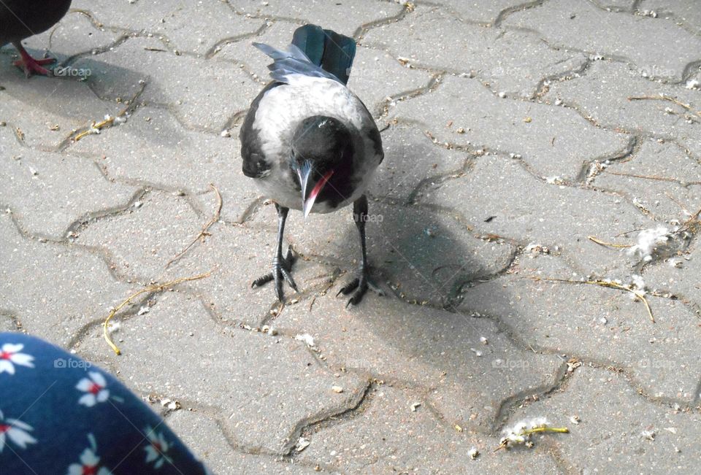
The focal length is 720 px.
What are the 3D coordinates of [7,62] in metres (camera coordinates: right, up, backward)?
(-2.18, 1.11, -4.55)

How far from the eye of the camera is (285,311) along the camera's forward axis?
10.2 feet

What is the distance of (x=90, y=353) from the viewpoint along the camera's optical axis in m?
2.93

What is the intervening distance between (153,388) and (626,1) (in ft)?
12.8

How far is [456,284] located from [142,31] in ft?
9.39

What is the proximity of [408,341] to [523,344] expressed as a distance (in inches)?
18.3

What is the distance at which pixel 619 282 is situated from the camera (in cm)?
317

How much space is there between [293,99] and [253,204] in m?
0.69

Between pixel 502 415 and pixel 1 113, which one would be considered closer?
pixel 502 415

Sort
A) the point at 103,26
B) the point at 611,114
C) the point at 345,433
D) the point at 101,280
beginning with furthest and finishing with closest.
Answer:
1. the point at 103,26
2. the point at 611,114
3. the point at 101,280
4. the point at 345,433

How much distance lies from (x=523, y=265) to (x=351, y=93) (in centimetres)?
112

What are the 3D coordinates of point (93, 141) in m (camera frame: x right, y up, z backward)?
(-1.42, 0.53, -3.97)

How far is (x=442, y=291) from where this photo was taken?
316 cm

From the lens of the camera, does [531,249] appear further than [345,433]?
Yes

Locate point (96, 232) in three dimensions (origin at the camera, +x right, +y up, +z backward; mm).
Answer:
(-1226, 25, -3465)

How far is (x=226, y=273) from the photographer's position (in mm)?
3279

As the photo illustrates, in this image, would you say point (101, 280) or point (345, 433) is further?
point (101, 280)

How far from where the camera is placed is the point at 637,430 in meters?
2.60

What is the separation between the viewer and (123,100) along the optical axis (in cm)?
423

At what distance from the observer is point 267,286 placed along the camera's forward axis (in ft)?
10.6

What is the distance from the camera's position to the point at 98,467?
1190mm

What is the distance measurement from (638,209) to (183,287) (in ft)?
7.20

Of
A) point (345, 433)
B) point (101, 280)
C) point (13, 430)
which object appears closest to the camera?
point (13, 430)
